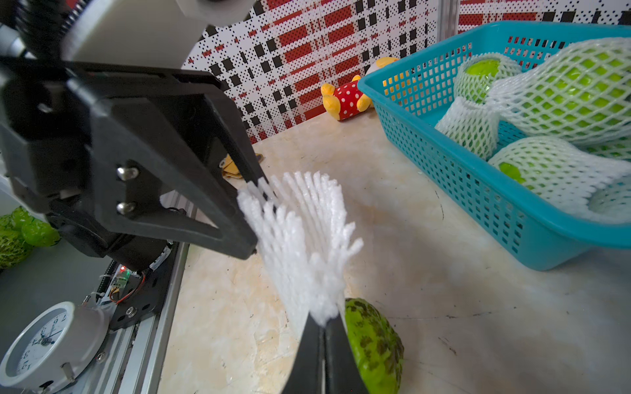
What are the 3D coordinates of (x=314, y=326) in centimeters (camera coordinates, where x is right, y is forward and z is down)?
(-0.1, 7.9, 4.5)

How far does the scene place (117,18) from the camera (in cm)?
8.4

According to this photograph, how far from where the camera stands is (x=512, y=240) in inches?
7.94

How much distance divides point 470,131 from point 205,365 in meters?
0.38

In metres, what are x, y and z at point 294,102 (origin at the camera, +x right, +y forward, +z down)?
(-0.064, 0.605, -0.232)

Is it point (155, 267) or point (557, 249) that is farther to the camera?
point (155, 267)

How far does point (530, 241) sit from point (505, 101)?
135 mm

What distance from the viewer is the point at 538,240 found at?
0.17 meters

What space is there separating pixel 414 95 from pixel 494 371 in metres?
0.37

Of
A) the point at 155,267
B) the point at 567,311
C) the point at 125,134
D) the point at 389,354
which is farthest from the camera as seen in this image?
the point at 155,267

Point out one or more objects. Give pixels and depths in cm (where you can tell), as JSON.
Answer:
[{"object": "apple", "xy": [374, 344], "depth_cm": 14.8}, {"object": "net", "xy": [304, 246]}]

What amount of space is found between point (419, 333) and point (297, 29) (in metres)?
0.59

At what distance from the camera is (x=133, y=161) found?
0.314 feet

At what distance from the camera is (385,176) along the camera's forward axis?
352 millimetres

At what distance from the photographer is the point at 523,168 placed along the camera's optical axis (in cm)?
19.6

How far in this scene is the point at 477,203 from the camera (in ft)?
0.73

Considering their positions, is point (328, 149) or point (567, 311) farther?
point (328, 149)

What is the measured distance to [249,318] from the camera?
25.8cm
